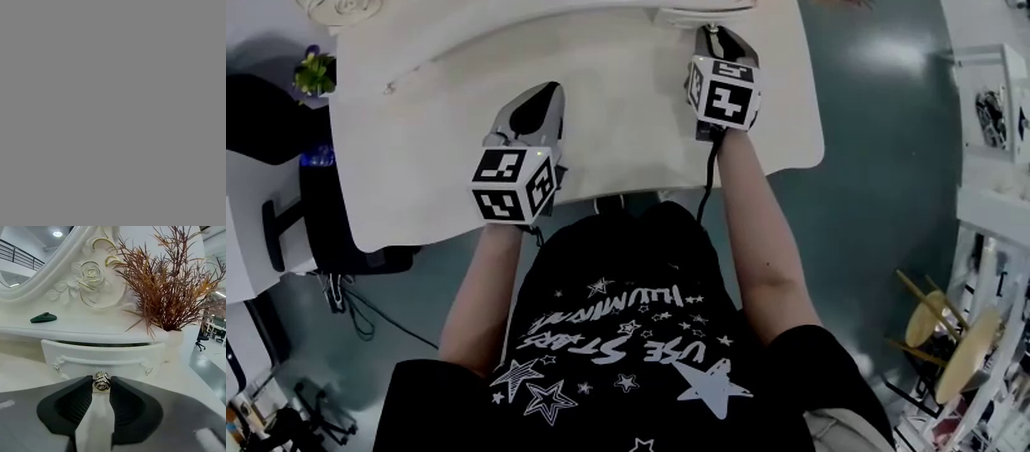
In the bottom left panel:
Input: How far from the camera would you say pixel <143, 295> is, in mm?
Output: 158 mm.
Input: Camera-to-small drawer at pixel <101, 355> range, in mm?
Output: 111 mm.
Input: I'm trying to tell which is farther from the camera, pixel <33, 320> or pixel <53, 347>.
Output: Pixel <33, 320>.
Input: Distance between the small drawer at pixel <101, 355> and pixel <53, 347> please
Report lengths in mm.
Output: 67 mm.
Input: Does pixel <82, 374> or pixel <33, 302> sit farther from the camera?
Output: Pixel <33, 302>.
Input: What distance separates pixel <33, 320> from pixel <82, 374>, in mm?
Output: 142 mm.
